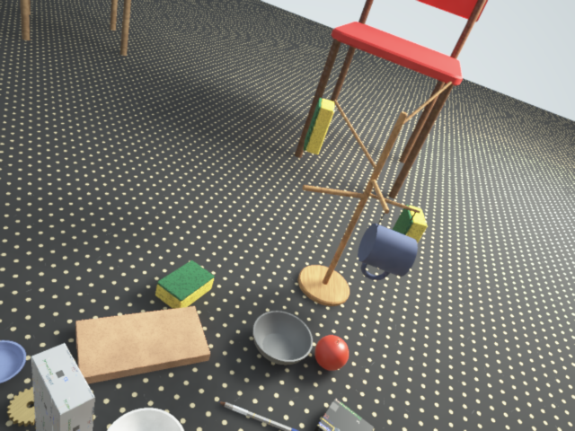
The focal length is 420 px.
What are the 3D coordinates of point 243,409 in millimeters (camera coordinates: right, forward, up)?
(-75, 705, -325)

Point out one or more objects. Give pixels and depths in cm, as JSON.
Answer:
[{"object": "bowl", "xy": [282, 338], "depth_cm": 84.8}, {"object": "sponge", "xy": [319, 126], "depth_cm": 95.0}, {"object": "mug", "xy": [386, 251], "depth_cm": 72.5}, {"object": "box", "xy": [139, 343], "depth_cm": 72.5}]

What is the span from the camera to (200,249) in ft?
3.28

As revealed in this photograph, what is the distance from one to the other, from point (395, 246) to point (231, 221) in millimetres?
524

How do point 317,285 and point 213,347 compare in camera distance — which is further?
point 317,285

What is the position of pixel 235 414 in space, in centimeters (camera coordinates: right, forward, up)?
(-8.5, 69.4, -32.9)

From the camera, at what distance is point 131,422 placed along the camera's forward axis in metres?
0.62

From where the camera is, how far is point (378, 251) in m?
0.72

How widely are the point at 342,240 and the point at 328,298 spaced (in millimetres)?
144

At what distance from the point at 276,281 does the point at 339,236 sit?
1.010 feet

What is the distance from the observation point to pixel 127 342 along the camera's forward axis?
2.362 feet

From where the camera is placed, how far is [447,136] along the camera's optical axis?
94.43 inches

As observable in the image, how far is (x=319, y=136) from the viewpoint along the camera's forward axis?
0.96 meters

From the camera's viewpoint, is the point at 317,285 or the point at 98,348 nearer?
the point at 98,348

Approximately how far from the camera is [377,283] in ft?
3.58

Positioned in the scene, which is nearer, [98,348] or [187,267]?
[98,348]

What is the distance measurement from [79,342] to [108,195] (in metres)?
0.47

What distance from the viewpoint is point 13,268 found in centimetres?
80.1
